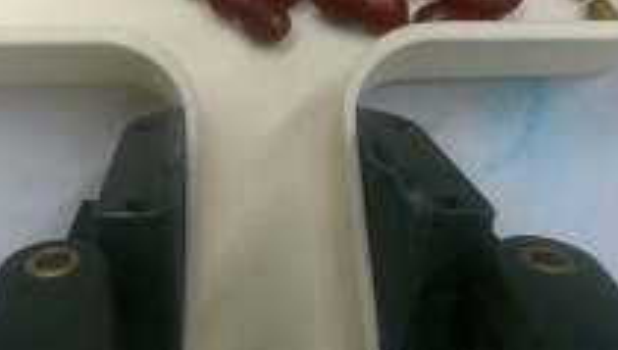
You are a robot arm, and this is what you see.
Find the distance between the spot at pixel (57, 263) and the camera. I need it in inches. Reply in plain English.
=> The spot at pixel (57, 263) appears at a camera distance of 2.5 in.
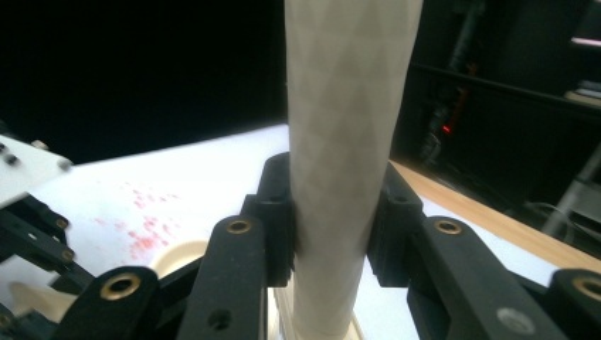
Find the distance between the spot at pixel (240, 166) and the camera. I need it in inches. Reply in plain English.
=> The spot at pixel (240, 166) appears at a camera distance of 17.3 in.
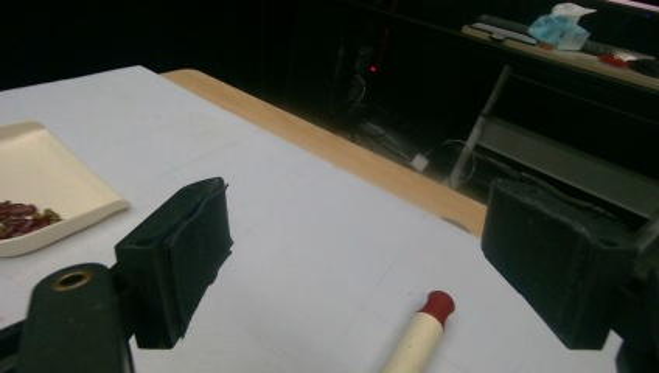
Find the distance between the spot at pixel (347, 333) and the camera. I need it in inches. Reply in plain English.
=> The spot at pixel (347, 333) appears at a camera distance of 9.6 in.
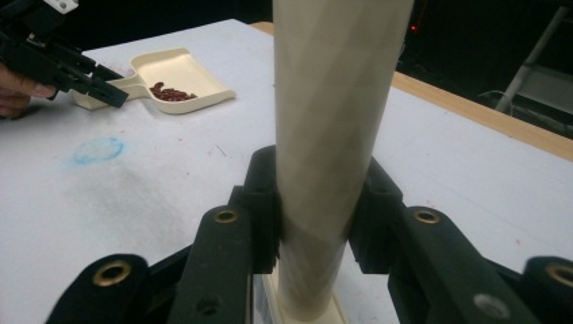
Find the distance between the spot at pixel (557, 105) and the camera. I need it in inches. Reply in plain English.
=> The spot at pixel (557, 105) appears at a camera distance of 51.9 in.
